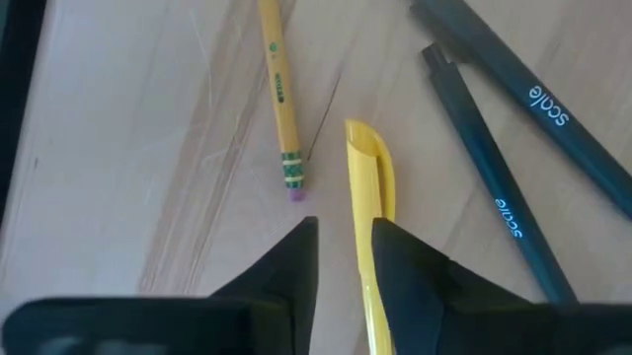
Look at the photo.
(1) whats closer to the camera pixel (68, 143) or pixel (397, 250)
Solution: pixel (397, 250)
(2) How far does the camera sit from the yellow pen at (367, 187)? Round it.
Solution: 11 cm
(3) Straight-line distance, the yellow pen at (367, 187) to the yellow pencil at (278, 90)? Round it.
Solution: 5 cm
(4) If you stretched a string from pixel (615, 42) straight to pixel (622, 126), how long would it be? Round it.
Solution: 3 cm
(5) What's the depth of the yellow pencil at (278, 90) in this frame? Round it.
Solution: 12 cm
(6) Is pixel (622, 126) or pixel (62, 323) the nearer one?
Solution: pixel (62, 323)
